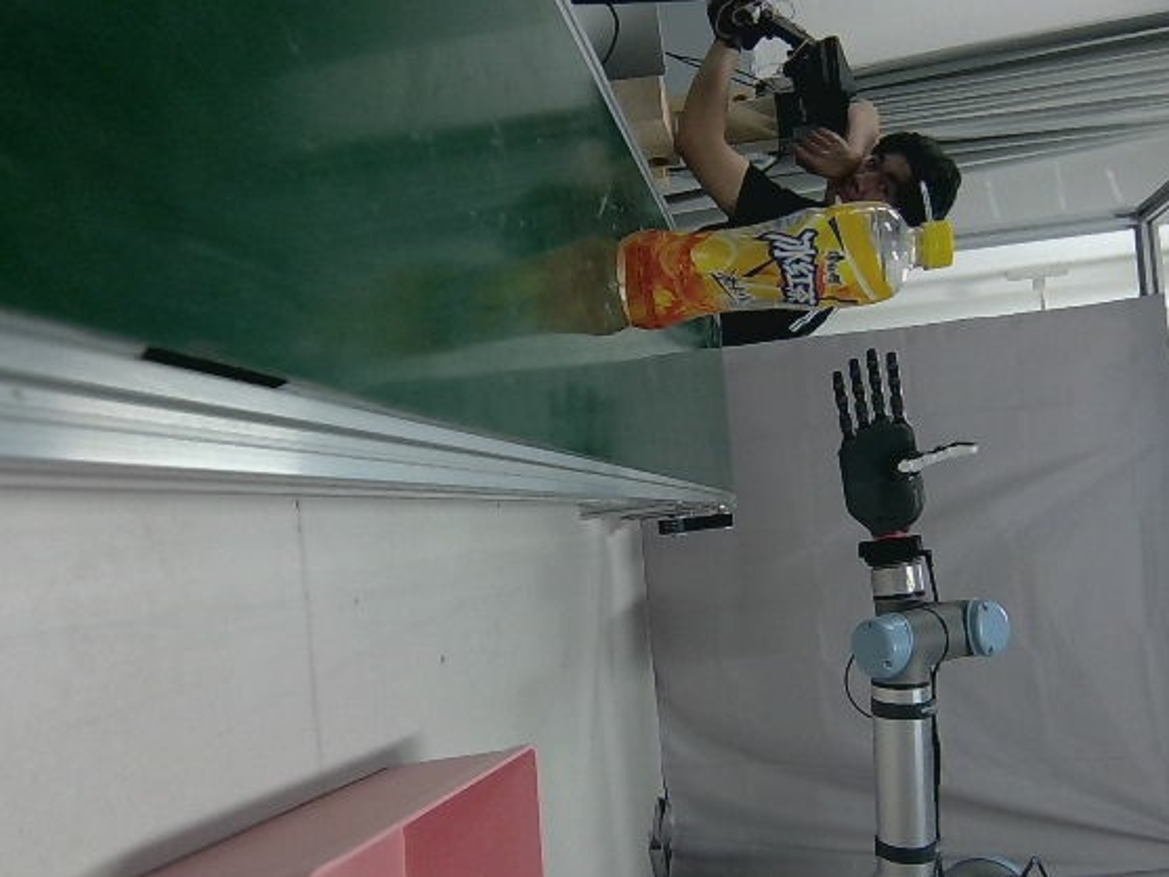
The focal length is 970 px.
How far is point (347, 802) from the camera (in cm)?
55.6
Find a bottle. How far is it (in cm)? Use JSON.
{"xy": [836, 257], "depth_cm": 60.5}
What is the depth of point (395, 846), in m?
0.679
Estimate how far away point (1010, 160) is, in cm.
295.5
